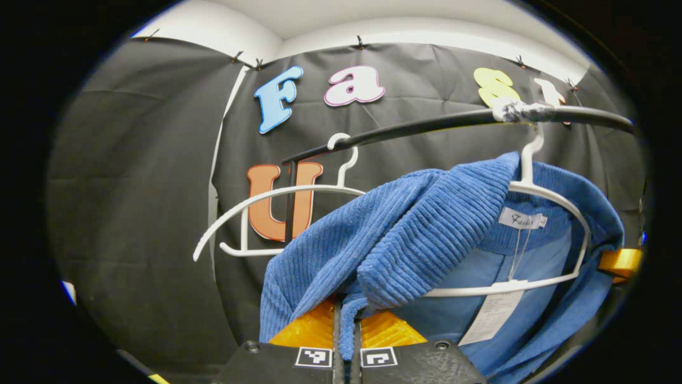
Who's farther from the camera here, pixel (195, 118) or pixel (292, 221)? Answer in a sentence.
Of pixel (195, 118) and pixel (292, 221), the one with the larger depth is pixel (195, 118).
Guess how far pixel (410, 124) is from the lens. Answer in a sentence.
From the viewpoint of this photo, pixel (410, 124) is 19.1 centimetres away.
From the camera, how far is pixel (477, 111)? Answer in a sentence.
The depth of pixel (477, 111) is 13.6 centimetres.
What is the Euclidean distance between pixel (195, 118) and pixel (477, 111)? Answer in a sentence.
A straight line from pixel (195, 118) to pixel (477, 111) would be 88.6 centimetres long.
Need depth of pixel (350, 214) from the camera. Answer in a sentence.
The depth of pixel (350, 214) is 11.8 centimetres.
